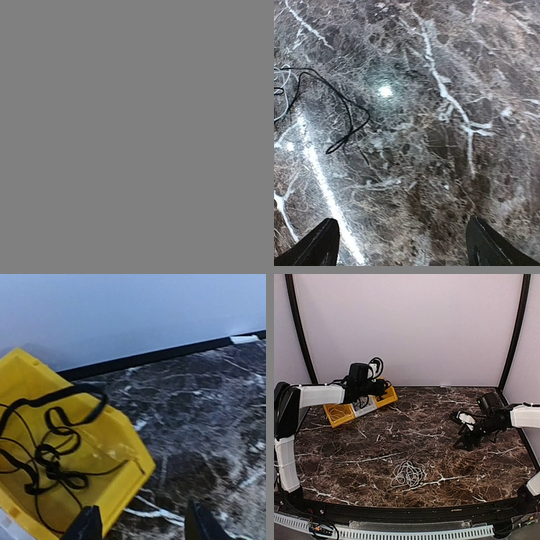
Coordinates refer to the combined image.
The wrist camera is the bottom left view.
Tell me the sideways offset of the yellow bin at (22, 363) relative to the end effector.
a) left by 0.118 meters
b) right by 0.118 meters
a)
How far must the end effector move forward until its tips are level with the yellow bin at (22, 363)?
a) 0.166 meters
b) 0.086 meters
a)
